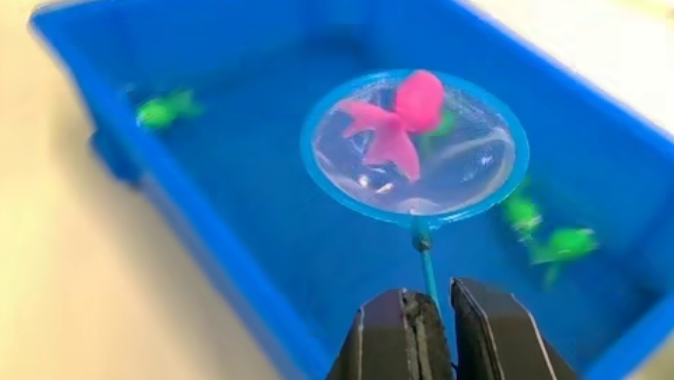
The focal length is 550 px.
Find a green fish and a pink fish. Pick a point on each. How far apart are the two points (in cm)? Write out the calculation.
Green fish: pixel (161, 110), depth ≈ 29.6 cm
Pink fish: pixel (419, 96), depth ≈ 19.1 cm
Difference across the image ≈ 13.8 cm
Depth difference = 29.6 − 19.1 = 10.5 cm
Distance = √(difference across the image² + depth difference²) = √(13.8² + 10.5²) = 17.3 cm
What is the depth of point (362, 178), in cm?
18.0
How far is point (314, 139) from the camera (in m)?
0.184
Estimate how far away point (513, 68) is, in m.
0.280
